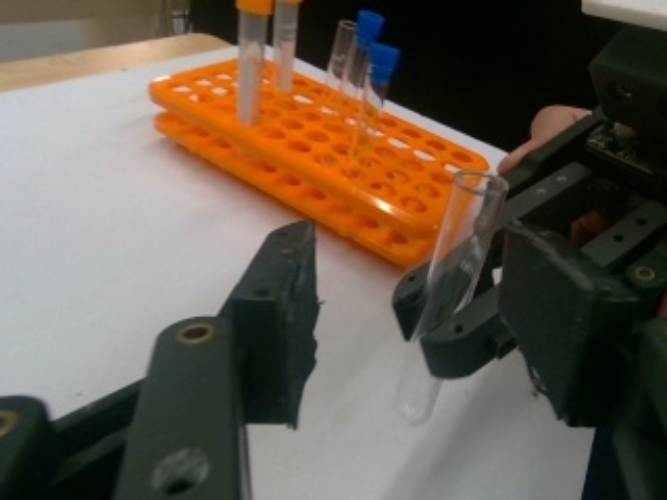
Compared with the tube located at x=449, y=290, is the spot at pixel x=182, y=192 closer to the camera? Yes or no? no
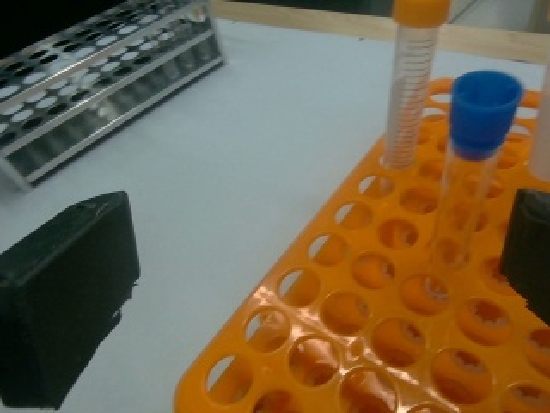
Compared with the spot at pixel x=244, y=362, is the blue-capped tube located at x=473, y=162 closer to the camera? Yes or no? yes
